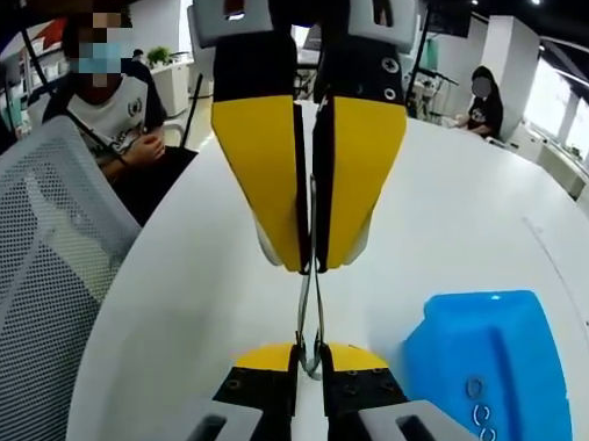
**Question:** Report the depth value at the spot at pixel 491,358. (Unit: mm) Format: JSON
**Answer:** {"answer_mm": 131}

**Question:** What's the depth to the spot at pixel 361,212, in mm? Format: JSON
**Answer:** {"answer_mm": 63}

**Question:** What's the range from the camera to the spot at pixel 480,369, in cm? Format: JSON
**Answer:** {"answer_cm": 12.5}

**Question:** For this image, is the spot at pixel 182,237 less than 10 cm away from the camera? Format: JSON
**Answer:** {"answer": false}

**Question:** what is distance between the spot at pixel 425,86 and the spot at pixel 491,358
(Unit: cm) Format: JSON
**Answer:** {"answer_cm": 236.6}

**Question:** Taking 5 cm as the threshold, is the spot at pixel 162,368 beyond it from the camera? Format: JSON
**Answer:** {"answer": true}

